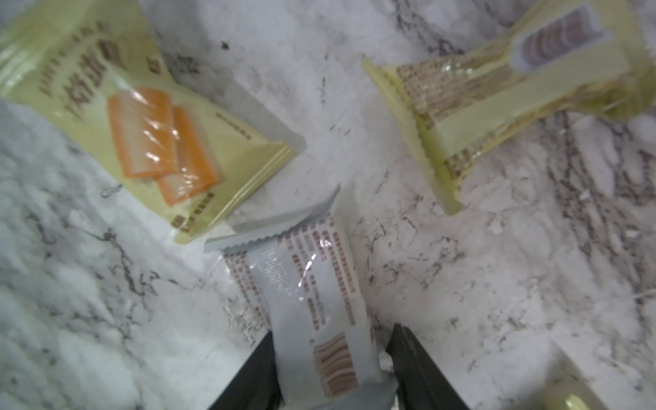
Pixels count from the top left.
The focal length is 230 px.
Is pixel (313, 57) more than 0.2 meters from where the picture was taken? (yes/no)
No.
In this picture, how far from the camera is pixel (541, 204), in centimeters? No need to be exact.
8
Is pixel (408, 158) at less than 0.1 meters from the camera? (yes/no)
Yes.
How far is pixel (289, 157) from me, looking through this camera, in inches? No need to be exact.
3
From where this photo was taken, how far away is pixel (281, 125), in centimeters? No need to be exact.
8
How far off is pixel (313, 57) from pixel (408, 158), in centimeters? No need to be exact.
5
